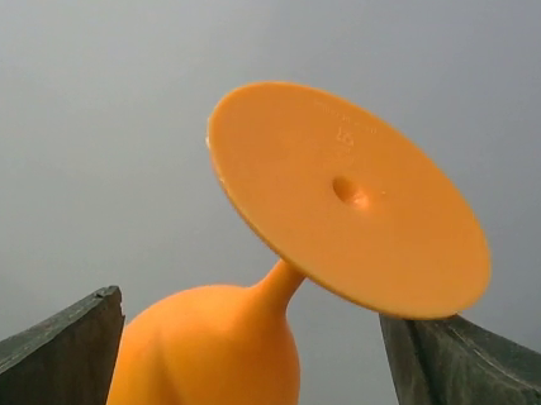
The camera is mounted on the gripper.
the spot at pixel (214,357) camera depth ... 14.4 centimetres
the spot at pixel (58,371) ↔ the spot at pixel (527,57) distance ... 59.7 centimetres
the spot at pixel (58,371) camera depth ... 10.5 centimetres
